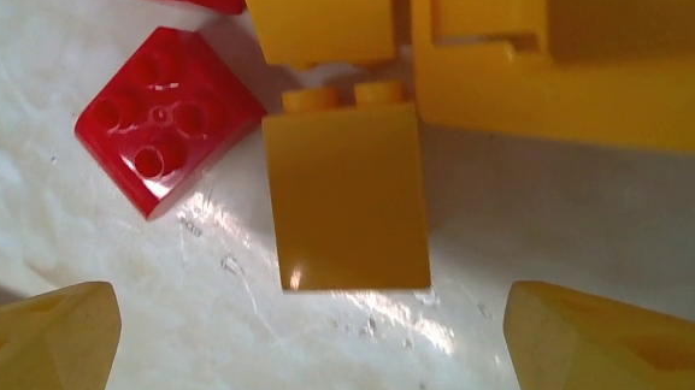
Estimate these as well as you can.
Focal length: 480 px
Q1. Q: lateral offset of the orange lego @ (346, 195) from the end effector's fingertips. Report lengths in inches.
A1. Just about 0.3 in to the right.

Q2. How much approach distance remains between the fingertips and the orange lego @ (346, 195) (inches)?
A2. 0.5 in forward.

Q3. Teleop question: on the wrist feed, do I drive up or down to aim at the orange lego @ (346, 195)?
A3. Needs to go up.

